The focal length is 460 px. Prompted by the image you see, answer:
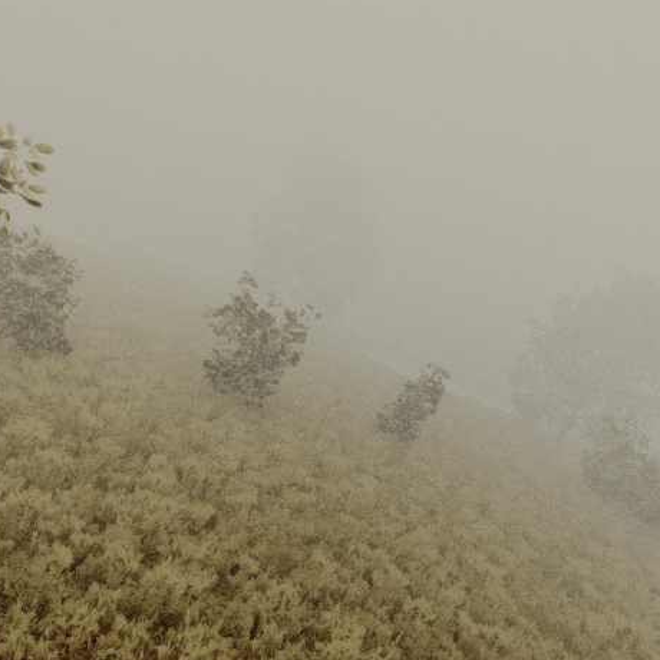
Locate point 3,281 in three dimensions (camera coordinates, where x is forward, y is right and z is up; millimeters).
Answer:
(11354, -7338, 1000)

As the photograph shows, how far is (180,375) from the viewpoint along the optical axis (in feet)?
49.6

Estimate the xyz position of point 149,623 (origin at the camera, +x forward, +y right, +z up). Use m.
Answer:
(5.40, -2.14, -3.53)

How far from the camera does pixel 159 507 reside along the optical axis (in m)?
7.50

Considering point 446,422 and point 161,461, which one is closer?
point 161,461

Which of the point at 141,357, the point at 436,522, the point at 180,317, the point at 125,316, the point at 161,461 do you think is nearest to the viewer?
the point at 161,461

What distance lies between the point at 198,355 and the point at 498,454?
587 inches

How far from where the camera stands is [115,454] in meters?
9.16

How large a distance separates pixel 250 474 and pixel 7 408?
4.70 meters

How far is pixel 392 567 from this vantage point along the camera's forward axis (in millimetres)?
7988

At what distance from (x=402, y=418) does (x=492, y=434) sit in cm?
1270

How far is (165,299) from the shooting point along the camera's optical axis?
2902 cm

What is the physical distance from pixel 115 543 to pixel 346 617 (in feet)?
11.0

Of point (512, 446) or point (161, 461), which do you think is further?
point (512, 446)

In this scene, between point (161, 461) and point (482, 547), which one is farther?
point (482, 547)

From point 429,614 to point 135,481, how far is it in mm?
5622

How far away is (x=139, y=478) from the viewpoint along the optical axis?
865 centimetres

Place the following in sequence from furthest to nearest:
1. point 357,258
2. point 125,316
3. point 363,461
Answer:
point 357,258 → point 125,316 → point 363,461

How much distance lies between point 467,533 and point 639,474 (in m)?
15.0

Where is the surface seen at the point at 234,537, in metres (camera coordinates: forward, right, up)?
(6.84, -1.42, -3.16)

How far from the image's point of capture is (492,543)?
11300 mm
